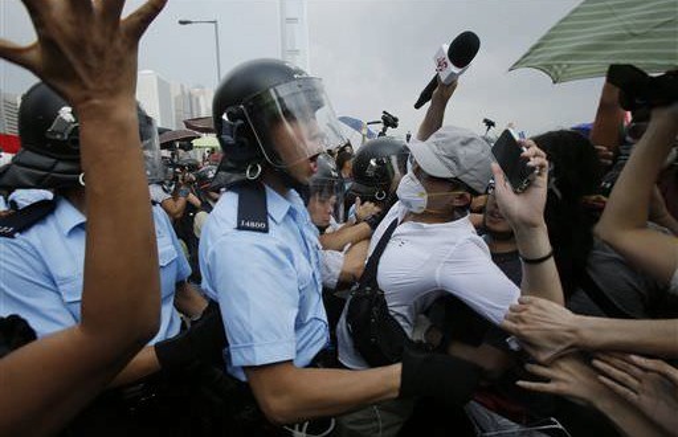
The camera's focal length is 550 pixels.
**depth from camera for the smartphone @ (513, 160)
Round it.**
Its depth is about 131 cm.

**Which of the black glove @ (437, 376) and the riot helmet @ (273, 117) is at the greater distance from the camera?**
It's the riot helmet.

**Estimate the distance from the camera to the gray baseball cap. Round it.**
Maybe 166 cm.

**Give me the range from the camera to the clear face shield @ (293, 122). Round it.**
Close to 146 cm.

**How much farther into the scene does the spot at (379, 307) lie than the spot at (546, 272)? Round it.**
By about 25 cm.

